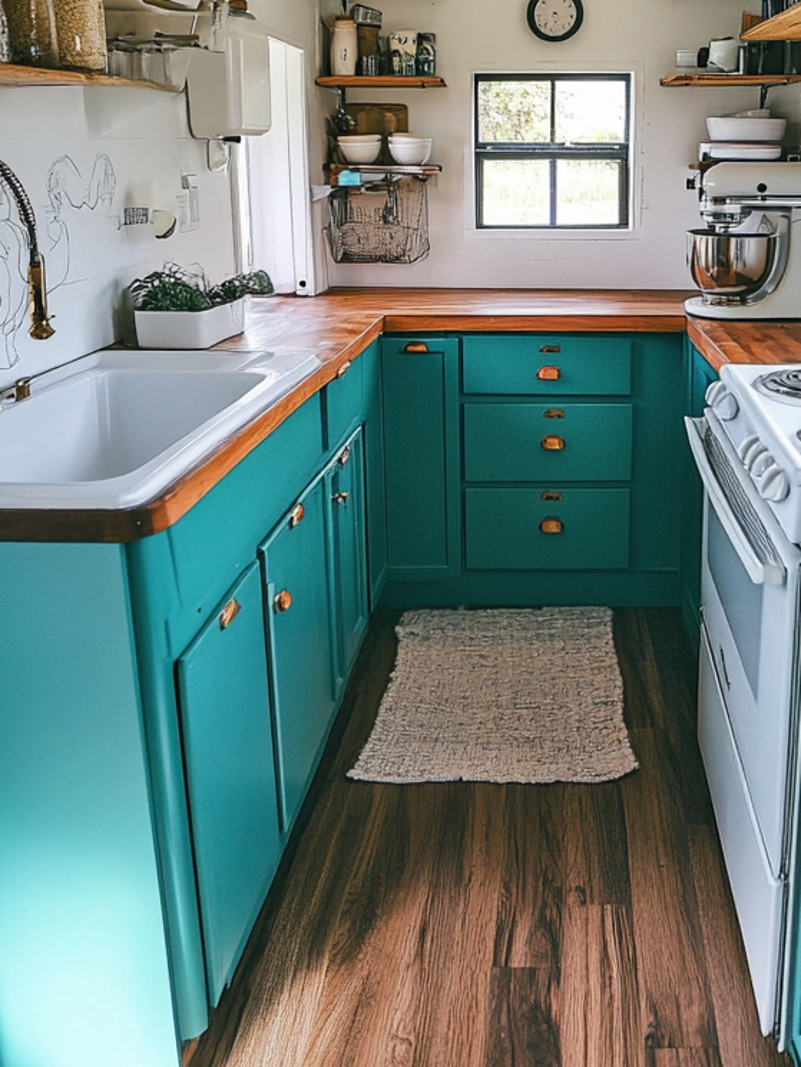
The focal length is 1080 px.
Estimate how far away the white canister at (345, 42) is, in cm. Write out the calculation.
Endpoints: (344, 16), (344, 76)
Actual size ≈ 21.1 cm
Apparent size = 76 - 16 = 60 px
Depth = focal length * actual size / apparent size = 1080 * 21.1 / 60 = 379.8 cm
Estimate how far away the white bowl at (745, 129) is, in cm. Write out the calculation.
Endpoints: (706, 126), (785, 128)
Actual size ≈ 27.7 cm
Apparent size = sqrt((785 - 706)^2 + (128 - 126)^2) = 79 px
Depth = focal length * actual size / apparent size = 1080 * 27.7 / 79 = 378.7 cm
